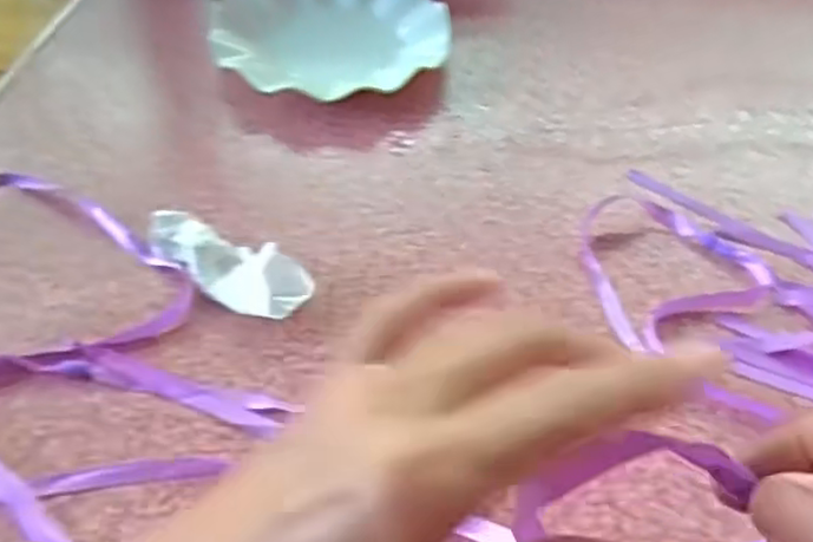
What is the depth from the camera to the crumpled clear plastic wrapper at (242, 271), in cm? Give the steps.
Opposite edges: (147, 237), (312, 296)
Actual size across the view: about 10.3 cm
Apparent size = sqrt((312 - 147)^2 + (296 - 237)^2) = 175 px
Focal length: about 780 px
Depth = focal length * actual size / apparent size = 780 * 10.3 / 175 = 45.9 cm
